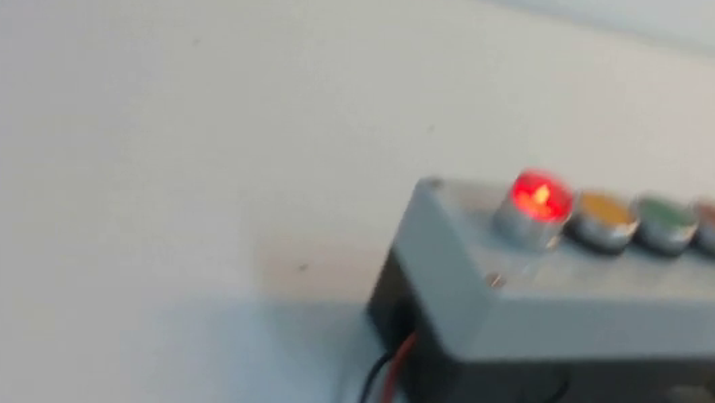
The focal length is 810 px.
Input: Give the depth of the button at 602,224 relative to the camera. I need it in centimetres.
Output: 31.9cm
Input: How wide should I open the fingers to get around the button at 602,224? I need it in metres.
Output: 0.025m
